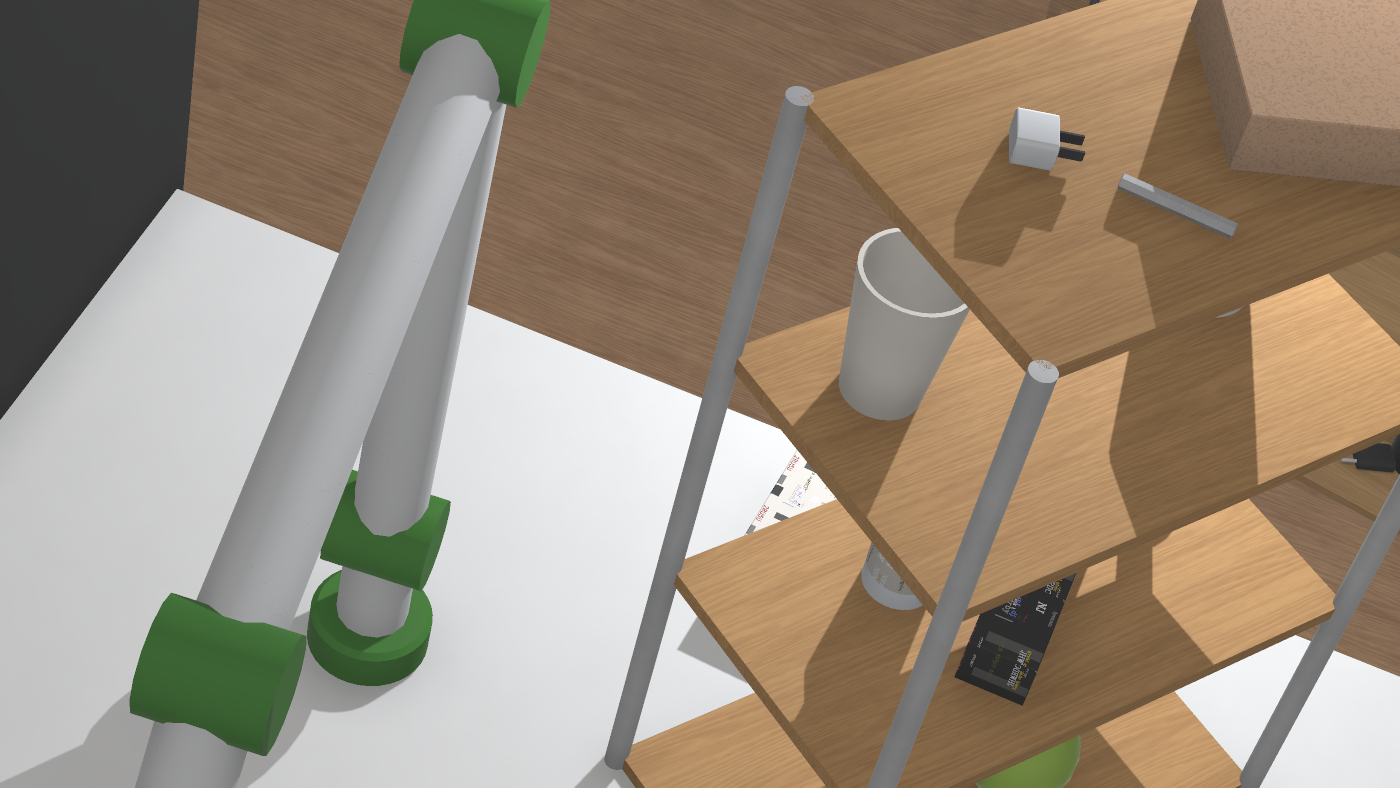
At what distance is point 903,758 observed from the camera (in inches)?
67.93

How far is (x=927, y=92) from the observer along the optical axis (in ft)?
5.353

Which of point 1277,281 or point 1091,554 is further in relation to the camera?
point 1091,554

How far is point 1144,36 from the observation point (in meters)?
1.699

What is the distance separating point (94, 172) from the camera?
2132 millimetres

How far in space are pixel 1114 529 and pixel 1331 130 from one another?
0.256 meters

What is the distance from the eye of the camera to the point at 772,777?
2.041m

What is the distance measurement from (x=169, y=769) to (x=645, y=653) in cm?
51.7

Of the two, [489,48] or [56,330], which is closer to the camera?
[489,48]

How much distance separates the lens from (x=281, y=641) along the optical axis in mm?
1470

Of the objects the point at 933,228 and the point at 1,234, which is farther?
the point at 1,234

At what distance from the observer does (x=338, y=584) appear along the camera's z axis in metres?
2.053

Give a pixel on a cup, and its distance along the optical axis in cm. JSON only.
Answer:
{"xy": [896, 328], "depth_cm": 167.1}

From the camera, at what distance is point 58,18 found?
195.2cm

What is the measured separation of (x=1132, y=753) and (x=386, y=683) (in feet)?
1.691

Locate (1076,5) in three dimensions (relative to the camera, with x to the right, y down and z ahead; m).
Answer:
(0.484, -0.499, 3.930)

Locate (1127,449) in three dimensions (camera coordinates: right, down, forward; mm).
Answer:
(245, 32, 1755)

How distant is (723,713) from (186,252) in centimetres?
55.6
